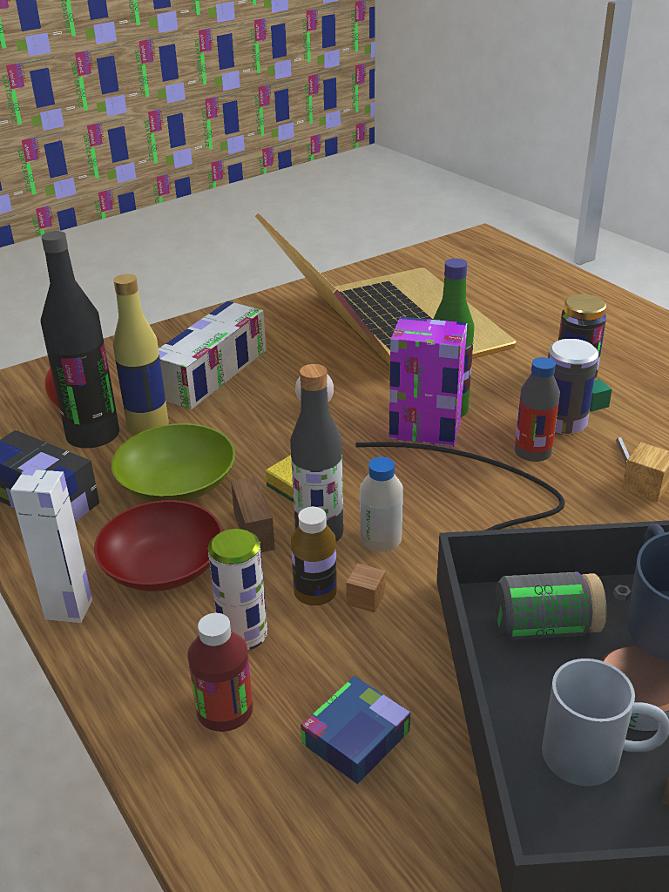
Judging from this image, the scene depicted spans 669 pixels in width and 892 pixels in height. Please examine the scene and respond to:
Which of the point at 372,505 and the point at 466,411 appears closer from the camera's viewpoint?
the point at 372,505

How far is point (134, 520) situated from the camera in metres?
1.19

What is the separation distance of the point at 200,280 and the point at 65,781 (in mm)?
2167

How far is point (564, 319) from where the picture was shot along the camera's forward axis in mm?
1427

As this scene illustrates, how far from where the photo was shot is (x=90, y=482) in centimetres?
122.7

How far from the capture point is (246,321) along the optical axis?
1.50 m

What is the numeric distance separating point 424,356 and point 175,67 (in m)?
3.18

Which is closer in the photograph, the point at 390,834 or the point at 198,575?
the point at 390,834

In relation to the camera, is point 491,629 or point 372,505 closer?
point 491,629

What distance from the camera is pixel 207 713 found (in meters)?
0.94

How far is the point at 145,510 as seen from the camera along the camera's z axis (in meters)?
1.19

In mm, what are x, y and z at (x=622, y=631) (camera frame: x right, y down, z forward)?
(312, 202, 1050)

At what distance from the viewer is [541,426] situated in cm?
127.9

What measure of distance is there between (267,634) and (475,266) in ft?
3.27

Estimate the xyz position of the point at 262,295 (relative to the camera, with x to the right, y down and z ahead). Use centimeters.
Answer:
(-12.9, -27.0, 173.8)

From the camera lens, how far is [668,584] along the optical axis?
1.01 metres

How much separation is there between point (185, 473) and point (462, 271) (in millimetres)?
457

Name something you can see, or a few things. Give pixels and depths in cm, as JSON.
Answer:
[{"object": "bowl", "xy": [173, 462], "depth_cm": 132.0}, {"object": "bottle", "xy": [537, 412], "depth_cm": 126.7}]
